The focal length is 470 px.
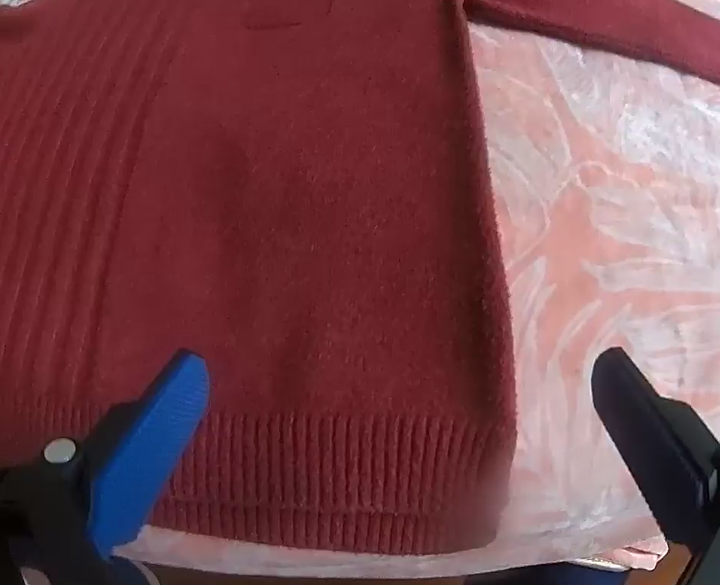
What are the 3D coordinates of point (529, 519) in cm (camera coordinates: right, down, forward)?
(8.7, 12.6, 22.1)

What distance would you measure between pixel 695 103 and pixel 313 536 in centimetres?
43.1

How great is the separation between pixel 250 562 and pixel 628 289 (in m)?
0.272

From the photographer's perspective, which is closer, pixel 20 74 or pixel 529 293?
pixel 529 293

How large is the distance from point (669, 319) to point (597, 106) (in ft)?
0.562

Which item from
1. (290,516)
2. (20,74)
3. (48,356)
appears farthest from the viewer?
(20,74)

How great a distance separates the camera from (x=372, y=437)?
226 mm

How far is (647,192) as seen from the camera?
0.276 meters

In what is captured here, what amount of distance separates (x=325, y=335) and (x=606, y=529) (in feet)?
0.657

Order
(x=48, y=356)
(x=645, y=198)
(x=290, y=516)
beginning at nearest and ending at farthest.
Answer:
(x=290, y=516)
(x=48, y=356)
(x=645, y=198)

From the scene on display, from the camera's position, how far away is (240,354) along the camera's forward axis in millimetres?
251

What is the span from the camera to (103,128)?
1.001ft

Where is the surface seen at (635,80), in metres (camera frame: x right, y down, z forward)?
(0.230, -0.173, 0.312)

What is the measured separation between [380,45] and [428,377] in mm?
249

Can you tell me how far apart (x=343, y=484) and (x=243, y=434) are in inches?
2.26

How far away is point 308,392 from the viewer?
0.239 meters

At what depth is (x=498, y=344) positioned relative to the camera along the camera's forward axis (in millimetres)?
234

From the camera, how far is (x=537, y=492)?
22.1cm

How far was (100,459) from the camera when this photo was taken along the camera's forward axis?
7.3 cm

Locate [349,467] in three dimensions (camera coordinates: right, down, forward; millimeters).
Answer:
(-6, 88, 222)

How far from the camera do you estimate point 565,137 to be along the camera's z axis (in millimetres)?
292

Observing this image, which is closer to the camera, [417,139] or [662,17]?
[417,139]

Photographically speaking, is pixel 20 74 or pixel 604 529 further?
pixel 20 74
